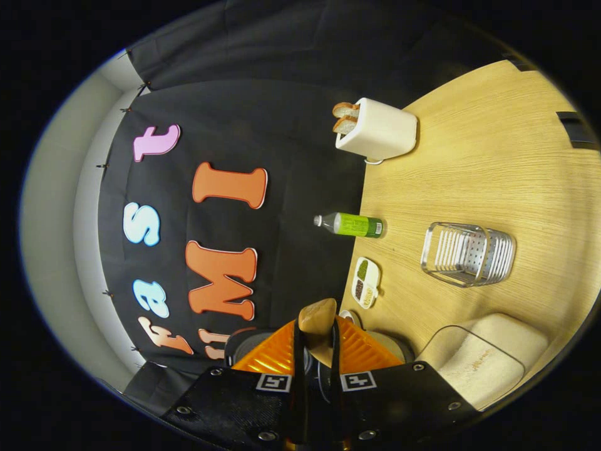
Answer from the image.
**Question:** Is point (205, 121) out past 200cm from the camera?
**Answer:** Nope

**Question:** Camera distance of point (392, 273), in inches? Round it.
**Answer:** I'd say 19in.

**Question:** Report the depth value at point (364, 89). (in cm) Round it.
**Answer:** 62cm from the camera.

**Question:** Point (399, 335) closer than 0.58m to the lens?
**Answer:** Yep

